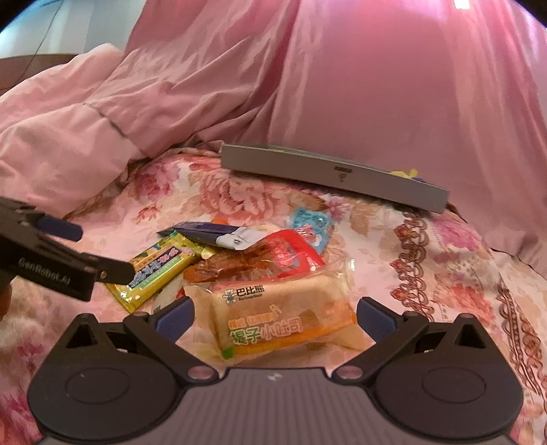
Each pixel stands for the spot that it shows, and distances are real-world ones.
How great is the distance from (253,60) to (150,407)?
711 millimetres

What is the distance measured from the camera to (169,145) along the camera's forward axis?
0.440 m

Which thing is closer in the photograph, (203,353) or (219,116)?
(203,353)

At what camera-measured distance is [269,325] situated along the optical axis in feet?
0.505

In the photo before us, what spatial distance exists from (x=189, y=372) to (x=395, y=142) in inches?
24.97

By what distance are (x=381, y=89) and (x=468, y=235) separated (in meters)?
0.406

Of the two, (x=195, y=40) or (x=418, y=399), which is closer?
(x=418, y=399)

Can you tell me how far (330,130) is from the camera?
0.547 m

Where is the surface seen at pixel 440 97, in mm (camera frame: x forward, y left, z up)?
(466, -417, 358)

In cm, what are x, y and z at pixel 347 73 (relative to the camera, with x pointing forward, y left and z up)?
(47.8, -16.5, 38.2)

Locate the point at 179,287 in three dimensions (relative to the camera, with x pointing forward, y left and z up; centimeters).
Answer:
(21.9, 8.9, -4.5)

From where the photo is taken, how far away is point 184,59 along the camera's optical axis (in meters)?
0.573

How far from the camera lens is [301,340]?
0.158 meters

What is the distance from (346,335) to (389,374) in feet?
0.497

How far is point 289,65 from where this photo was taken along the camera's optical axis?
0.487 meters

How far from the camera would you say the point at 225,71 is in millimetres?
539

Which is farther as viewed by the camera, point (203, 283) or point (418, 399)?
point (203, 283)

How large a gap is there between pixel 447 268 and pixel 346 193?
0.180 meters

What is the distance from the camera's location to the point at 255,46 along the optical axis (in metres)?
0.542

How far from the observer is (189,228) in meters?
0.291

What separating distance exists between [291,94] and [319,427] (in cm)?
60.7

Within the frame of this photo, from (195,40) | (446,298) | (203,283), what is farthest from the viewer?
(195,40)

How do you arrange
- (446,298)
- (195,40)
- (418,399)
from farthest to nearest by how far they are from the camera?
(195,40)
(446,298)
(418,399)
